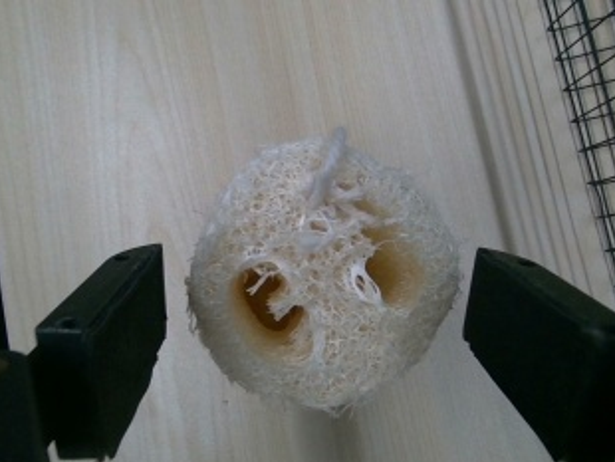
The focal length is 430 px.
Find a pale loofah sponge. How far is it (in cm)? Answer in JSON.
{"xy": [322, 282], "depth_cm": 9.8}
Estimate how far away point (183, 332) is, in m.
0.178
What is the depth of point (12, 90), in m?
0.190
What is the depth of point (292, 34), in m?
0.185
